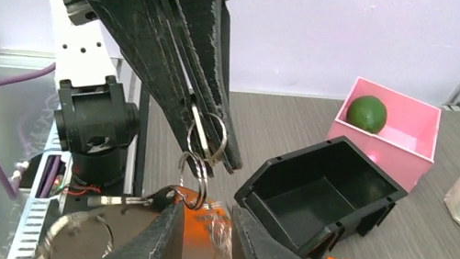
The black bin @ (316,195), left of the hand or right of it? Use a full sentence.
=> With respect to the fingers, the black bin @ (316,195) is located on the right.
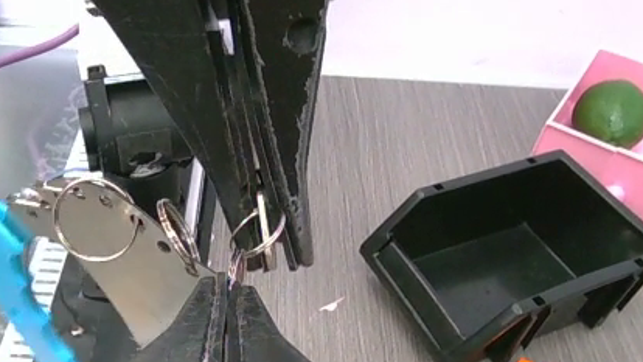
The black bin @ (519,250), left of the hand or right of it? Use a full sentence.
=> With respect to the fingers, the black bin @ (519,250) is located on the right.
